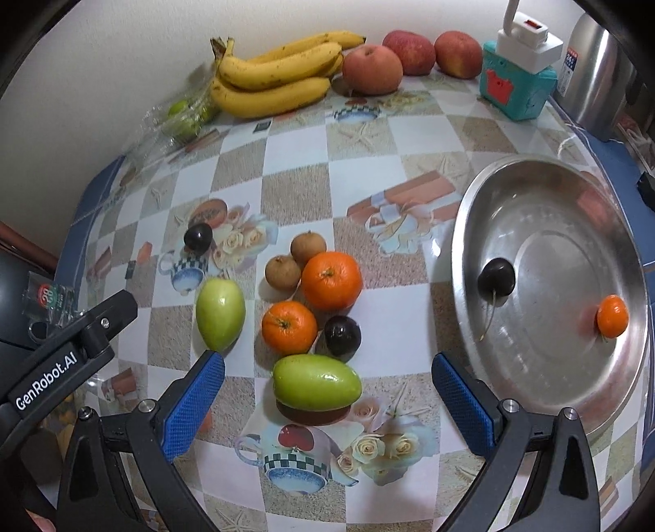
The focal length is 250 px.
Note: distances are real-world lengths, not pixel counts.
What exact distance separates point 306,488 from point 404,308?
153 mm

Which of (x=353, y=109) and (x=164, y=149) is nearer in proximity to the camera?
(x=353, y=109)

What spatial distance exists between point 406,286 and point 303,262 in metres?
0.07

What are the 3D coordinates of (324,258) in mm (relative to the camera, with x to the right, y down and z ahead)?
(-1, -14, 157)

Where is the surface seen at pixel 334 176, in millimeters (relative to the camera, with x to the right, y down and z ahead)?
(7, -93, 208)

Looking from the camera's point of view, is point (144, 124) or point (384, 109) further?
point (144, 124)

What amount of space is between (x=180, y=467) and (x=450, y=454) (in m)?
0.24

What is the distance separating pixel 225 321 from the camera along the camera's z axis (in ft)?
0.53

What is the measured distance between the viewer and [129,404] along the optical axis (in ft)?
0.63

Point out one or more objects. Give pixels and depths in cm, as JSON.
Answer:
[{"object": "table", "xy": [409, 311], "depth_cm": 16.5}, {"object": "steel tray", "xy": [532, 197], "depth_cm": 15.7}, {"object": "dark plum", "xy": [496, 278], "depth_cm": 14.0}]

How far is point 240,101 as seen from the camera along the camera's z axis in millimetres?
245

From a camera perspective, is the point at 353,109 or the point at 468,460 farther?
the point at 353,109

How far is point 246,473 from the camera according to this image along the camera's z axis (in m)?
0.15

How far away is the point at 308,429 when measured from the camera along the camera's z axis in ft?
0.51

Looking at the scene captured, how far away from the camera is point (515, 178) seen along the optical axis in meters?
0.15

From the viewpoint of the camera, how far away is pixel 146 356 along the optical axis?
204 mm

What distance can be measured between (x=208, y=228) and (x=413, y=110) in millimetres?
248

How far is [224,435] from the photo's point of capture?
0.536 feet
